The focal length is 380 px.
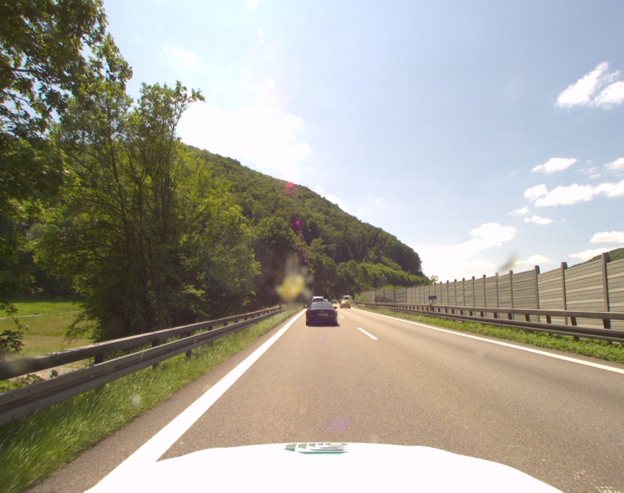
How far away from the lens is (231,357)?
1002cm

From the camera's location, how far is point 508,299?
2502 centimetres

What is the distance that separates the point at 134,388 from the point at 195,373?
7.04 ft

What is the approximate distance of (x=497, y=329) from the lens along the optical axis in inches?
619

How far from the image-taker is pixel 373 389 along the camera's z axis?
617 centimetres

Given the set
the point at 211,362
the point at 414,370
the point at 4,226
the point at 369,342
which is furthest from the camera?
the point at 369,342

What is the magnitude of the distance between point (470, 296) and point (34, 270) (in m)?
30.7

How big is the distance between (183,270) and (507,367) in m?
18.6

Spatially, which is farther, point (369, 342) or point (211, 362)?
point (369, 342)

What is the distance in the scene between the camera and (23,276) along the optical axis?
18.1 feet

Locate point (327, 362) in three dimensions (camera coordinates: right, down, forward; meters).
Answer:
(0.38, 2.78, 9.00)

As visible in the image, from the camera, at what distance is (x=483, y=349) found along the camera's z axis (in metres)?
11.3

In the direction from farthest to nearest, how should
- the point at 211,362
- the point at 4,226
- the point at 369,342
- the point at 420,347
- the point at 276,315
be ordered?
1. the point at 276,315
2. the point at 369,342
3. the point at 420,347
4. the point at 211,362
5. the point at 4,226

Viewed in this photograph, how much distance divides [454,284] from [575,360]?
87.0 ft

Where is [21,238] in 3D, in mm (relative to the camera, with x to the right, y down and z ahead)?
(-4499, -103, 5993)

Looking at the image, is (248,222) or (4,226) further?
(248,222)

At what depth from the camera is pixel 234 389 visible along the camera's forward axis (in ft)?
20.8

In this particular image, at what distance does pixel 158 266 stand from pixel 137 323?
2.91 meters

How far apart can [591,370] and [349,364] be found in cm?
505

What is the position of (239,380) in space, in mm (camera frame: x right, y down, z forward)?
(-1427, 2596, 7260)

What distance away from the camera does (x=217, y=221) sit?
30772mm

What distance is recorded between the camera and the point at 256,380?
7105 mm

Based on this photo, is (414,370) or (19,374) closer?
(19,374)
